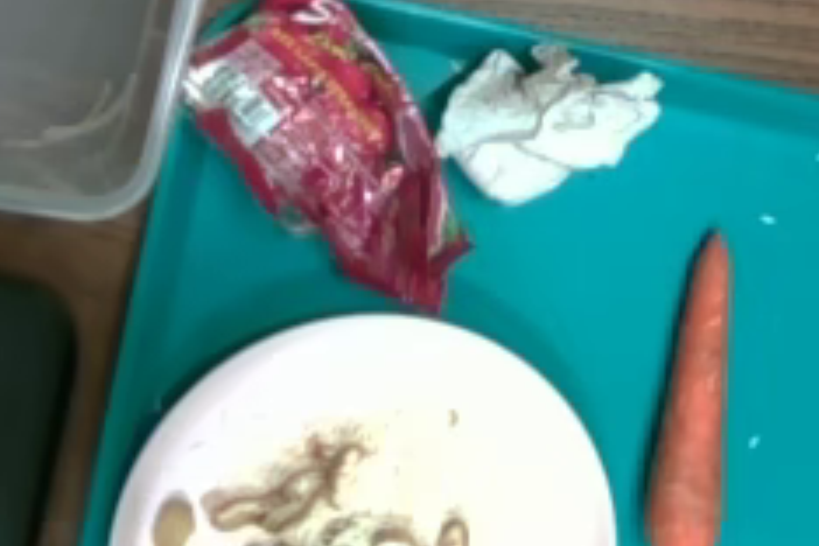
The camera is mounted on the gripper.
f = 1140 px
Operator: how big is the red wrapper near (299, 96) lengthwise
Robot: 11.7 centimetres
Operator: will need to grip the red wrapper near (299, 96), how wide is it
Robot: 6.5 centimetres
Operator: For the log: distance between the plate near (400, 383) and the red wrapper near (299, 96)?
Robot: 11.5 centimetres
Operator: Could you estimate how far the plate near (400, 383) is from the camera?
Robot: 42.9 centimetres
